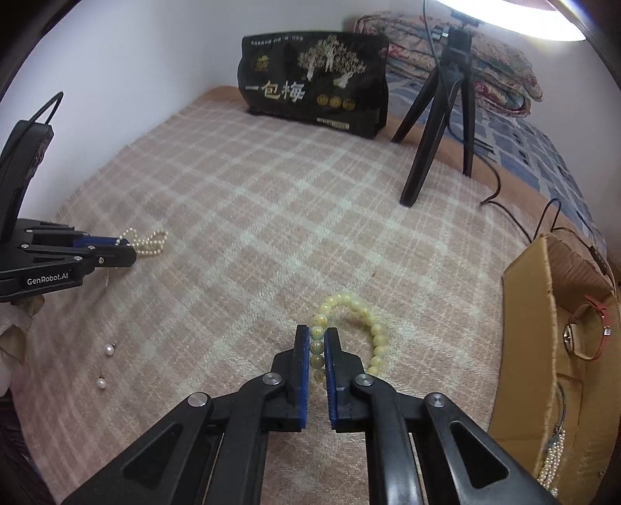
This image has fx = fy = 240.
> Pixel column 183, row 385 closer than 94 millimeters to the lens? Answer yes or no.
No
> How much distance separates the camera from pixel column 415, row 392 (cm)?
Pixel column 415, row 392 sits about 12.6 centimeters away.
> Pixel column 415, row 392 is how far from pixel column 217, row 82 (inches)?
Roughly 25.6 inches.
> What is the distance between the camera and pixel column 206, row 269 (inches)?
Roughly 6.9 inches.
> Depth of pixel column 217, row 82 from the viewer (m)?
Its depth is about 0.402 meters.
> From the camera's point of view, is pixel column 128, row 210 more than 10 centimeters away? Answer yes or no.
Yes
